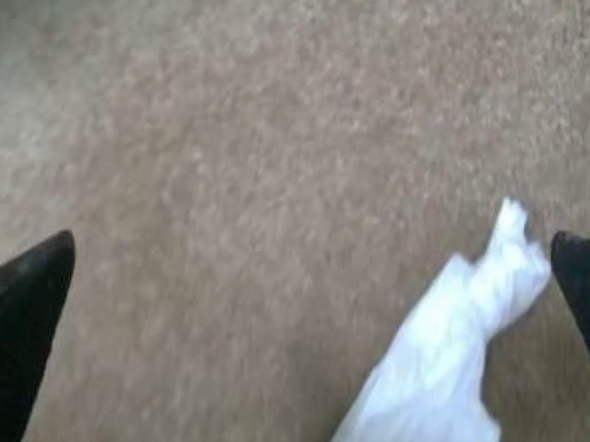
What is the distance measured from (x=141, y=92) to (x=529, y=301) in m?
0.194

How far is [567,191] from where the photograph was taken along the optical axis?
22.4 centimetres

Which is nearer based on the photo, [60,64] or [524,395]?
[524,395]

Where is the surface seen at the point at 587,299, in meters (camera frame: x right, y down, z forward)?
(0.057, 0.012, 0.107)

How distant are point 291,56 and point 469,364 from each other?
0.131 metres

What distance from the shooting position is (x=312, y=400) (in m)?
0.237

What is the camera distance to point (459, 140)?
0.772 feet

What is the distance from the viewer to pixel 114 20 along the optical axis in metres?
0.280

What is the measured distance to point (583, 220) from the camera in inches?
8.72

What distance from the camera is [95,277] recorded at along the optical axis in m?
0.266

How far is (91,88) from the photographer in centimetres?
27.9

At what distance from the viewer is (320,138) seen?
0.250 meters

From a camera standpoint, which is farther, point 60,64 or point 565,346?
point 60,64

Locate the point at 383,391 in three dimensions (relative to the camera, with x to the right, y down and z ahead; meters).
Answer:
(0.035, 0.051, 0.216)

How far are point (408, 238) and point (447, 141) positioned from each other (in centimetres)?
3.5

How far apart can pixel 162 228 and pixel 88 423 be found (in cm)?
8.1

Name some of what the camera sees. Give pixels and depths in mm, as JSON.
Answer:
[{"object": "white tissue", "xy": [419, 410], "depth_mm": 206}]
